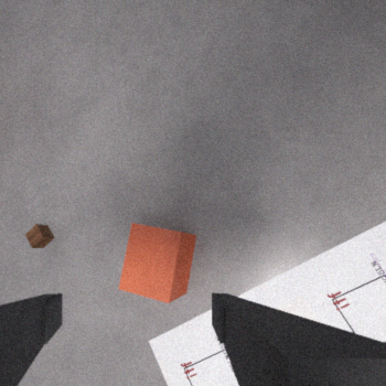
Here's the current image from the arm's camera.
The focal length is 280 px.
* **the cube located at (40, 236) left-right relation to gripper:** left
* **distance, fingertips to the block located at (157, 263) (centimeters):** 14
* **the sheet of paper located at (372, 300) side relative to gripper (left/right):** right
